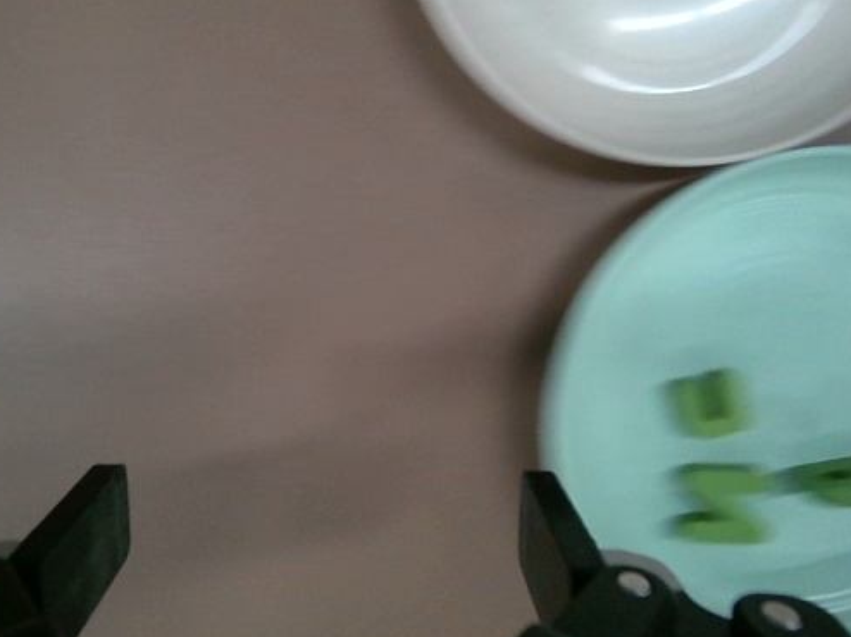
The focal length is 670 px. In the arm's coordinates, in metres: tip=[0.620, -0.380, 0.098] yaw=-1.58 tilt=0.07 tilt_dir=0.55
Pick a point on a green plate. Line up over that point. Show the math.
Green plate: pixel (769, 272)
Going straight down, the gripper lands at: (352, 399)
Offset right in the picture ≈ 0.163 m
Offset up in the picture ≈ 0.047 m
Picture right, in the arm's axes = (cos(yaw), sin(yaw)) = (cos(-1.58), sin(-1.58)) = (-0.009, -1.000)
Picture up, in the arm's axes = (-sin(yaw), cos(yaw)) = (1.000, -0.009)
Move = offset right × picture right + offset up × picture up = 0.163 × (-0.009, -1.000) + 0.047 × (1.000, -0.009) = (0.046, -0.163) m
New position = tip + move = (0.620, -0.380) + (0.046, -0.163) = (0.666, -0.543) m
Length of the move = √(0.046² + (-0.163)²) = 0.169 m
Lined up before moving (within 0.02 m)? 0.169 ≥ 0.02, so no
